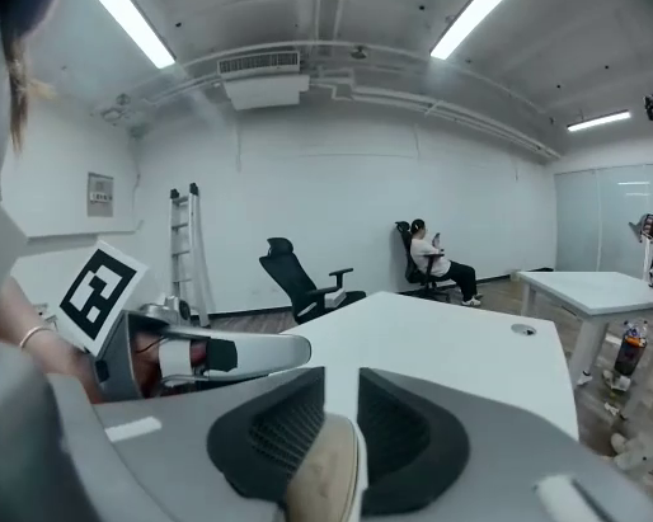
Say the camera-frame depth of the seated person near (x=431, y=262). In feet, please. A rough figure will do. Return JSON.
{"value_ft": 7}
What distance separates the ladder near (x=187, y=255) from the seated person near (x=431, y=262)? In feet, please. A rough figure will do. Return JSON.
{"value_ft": 10}
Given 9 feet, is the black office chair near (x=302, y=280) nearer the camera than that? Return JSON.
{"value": true}
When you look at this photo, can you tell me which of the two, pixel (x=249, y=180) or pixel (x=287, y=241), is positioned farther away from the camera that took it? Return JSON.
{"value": "pixel (x=249, y=180)"}
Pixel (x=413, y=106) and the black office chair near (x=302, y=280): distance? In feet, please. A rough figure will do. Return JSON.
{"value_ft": 8}
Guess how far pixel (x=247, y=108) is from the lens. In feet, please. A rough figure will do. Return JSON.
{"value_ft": 7}
